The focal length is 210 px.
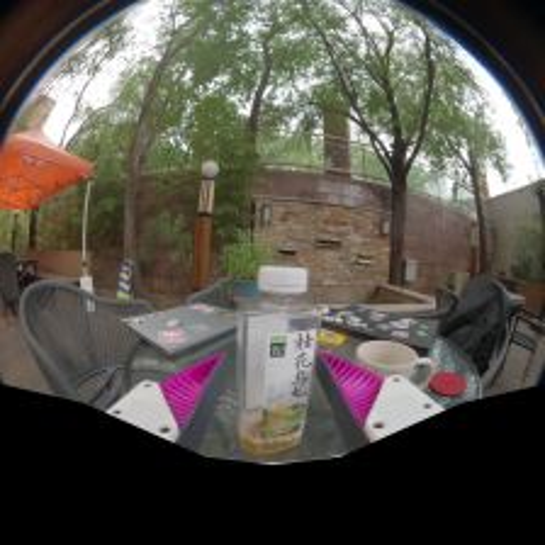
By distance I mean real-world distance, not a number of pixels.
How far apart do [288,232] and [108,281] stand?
310.2 cm

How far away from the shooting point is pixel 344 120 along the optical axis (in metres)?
3.151

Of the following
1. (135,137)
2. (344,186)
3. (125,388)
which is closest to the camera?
(125,388)

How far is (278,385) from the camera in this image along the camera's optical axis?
139mm

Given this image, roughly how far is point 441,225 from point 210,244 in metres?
4.731

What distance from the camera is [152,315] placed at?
0.501 meters

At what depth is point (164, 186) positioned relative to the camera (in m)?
2.550

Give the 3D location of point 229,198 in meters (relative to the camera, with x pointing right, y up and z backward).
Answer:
(-0.602, 1.000, -2.756)

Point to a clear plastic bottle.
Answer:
(276,366)

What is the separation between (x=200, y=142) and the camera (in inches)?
99.47

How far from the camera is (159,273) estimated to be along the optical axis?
2736 millimetres

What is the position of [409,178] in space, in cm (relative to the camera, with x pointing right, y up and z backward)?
(277.0, 188.3, -335.0)

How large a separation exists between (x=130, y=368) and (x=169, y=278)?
109.35 inches

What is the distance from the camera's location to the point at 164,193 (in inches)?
101.15

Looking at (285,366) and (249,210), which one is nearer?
(285,366)

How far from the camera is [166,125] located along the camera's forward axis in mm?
2373

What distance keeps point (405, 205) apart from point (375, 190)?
0.676 meters
